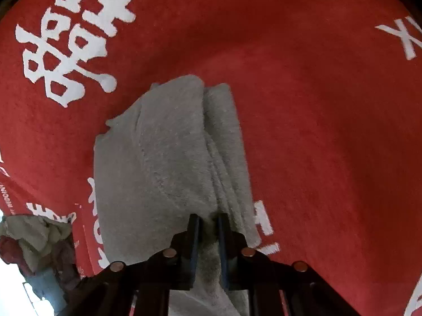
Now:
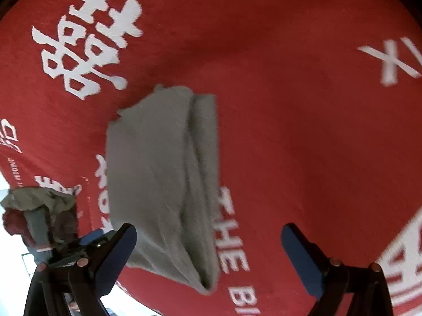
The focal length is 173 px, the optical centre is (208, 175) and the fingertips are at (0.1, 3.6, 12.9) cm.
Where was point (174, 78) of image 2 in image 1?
[173, 74]
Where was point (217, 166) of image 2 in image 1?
[247, 174]
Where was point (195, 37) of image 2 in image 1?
[201, 20]
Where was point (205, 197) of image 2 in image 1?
[241, 215]
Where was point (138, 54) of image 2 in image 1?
[130, 44]
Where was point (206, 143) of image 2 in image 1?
[229, 144]
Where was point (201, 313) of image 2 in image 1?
out of view
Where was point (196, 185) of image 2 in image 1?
[229, 200]
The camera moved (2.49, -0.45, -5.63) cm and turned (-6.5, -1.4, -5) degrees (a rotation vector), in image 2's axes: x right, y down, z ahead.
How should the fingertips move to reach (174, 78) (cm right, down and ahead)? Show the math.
Match in image 1: (173, 74)
Lens distortion: large, but it has little effect on this depth
Corrected for the turn = (173, 74) rotated by (6.5, 1.4, 5) degrees = (185, 43)
Parallax in y = 43 - 78 = -35 px
Pixels from centre = 43 - 175 = -132 px
Depth = (focal length * move down - pixels from centre * move ahead) / parallax = (173 * (-0.45) - (-132) * (-5.63)) / (-35) = (-77.85 - 743.16) / (-35) = -821.01 / (-35) = 23.5 cm
Right of the camera: about -5.4 cm
Down from the camera: about -15.2 cm
From the fingertips = (right, down, depth) - fingertips = (-5.4, -15.2, 23.5) - (0.1, 3.6, 12.9) = (-5.5, -18.8, 10.6) cm
Would the fingertips close on that exact spot? no
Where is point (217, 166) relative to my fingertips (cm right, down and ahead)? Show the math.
Match in image 1: (247, 174)
Lens distortion: small
Corrected for the turn = (247, 174) rotated by (6.5, 1.4, 5) degrees = (253, 158)
Parallax in x = 253 - 217 = 36 px
Pixels from centre = 253 - 208 = 45 px
Depth = (focal length * move right - pixels from centre * move ahead) / parallax = (173 * 2.49 - 45 * (-5.63)) / 36 = (430.77 - (-253.35)) / 36 = 684.12 / 36 = 19.0 cm
Right of the camera = (x - centre x) * depth / focal length = (217 - 208) * 19.0 / 173 = 1.0 cm
Down from the camera = (y - centre y) * depth / focal length = (166 - 175) * 19.0 / 173 = -1.0 cm
From the fingertips = (right, down, depth) - fingertips = (1.0, -1.0, 19.0) - (0.1, 3.6, 12.9) = (0.9, -4.6, 6.1) cm
Would the fingertips close on that exact spot? no
